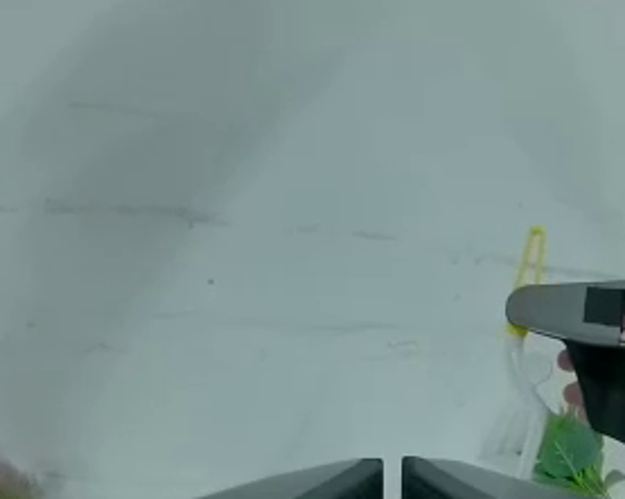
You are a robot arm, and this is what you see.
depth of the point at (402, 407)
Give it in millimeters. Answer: 409 mm.
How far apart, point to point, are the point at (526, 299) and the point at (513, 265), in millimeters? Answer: 306 mm.
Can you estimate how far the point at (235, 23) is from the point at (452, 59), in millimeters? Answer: 275 mm.
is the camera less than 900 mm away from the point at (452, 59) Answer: Yes.
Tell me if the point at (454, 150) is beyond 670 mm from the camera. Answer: No.
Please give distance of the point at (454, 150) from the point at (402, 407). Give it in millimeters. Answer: 351 mm.
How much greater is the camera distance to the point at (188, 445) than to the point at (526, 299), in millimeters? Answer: 193 mm.
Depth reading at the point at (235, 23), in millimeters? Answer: 368 mm.
